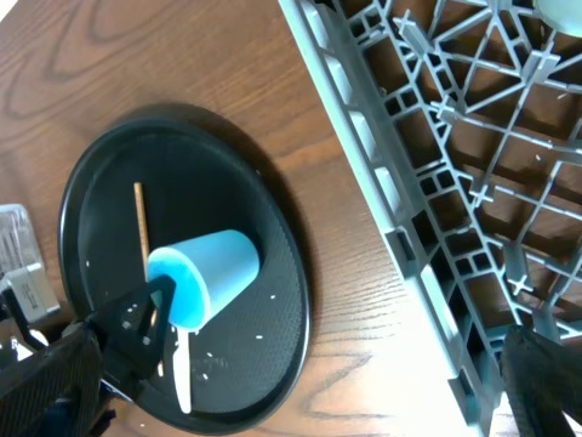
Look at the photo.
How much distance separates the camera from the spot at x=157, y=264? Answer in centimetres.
About 34.1 centimetres.
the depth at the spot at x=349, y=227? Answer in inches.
About 13.8 inches.
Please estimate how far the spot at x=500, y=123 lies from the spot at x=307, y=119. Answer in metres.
About 0.156 metres.
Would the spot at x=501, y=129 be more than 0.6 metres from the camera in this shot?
Nope.
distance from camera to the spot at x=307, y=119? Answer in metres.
About 0.351 metres.
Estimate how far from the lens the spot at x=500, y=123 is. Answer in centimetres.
About 27.4 centimetres.
